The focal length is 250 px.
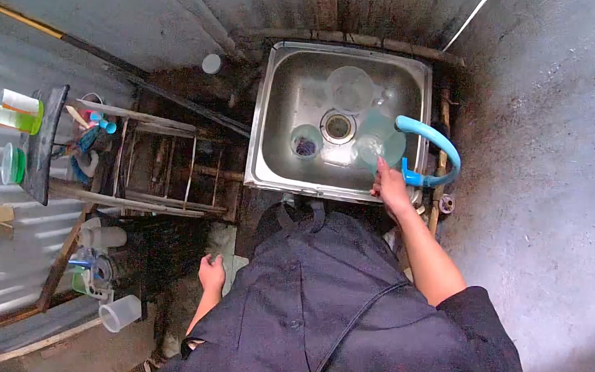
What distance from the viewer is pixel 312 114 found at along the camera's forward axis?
0.751 m

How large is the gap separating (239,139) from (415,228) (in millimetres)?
1029

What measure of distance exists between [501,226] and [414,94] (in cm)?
46.4

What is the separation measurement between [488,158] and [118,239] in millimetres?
1302

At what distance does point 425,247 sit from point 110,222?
1146 millimetres

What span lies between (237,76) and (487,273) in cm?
117.4

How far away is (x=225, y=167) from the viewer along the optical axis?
1286 millimetres

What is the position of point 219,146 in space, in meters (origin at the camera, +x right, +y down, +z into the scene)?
(-0.397, -0.200, 1.237)

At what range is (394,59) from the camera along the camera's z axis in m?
0.637

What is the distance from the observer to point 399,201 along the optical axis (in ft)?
1.553

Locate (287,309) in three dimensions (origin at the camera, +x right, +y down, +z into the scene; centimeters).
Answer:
(-1.0, 13.2, 24.8)

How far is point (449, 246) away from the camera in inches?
22.64

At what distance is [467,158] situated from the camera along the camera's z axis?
1.792 feet

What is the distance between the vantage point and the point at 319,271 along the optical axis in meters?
0.298

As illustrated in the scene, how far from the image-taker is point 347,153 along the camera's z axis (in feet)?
2.499

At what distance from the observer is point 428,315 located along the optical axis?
22.7 centimetres

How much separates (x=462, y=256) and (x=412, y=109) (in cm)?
44.1

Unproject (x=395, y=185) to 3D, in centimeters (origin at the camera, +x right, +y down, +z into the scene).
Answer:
(20.2, 0.2, 49.3)
